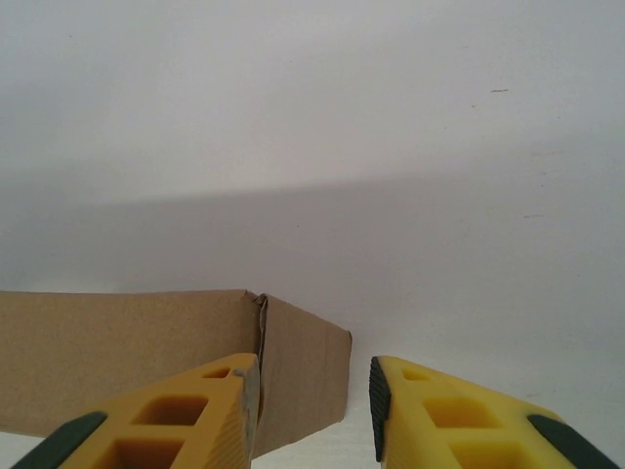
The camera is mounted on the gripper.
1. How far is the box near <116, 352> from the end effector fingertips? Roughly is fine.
7 cm
